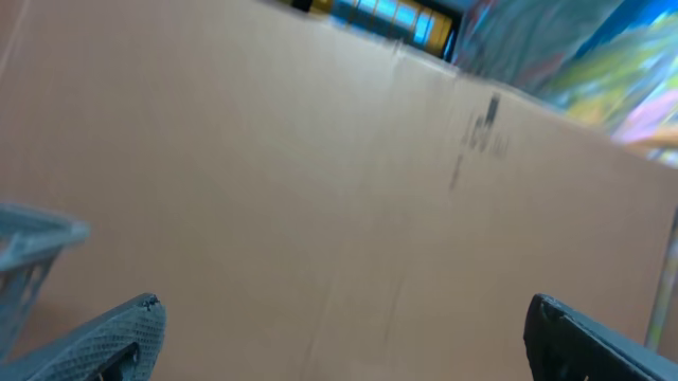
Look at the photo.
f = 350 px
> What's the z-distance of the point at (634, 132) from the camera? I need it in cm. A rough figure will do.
122 cm
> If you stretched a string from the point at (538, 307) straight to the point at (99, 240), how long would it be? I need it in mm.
681 mm
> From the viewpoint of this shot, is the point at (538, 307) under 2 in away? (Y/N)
N
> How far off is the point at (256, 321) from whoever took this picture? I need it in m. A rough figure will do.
0.63 m
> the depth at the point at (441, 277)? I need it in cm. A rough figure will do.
71 cm
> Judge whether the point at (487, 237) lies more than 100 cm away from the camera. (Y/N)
N
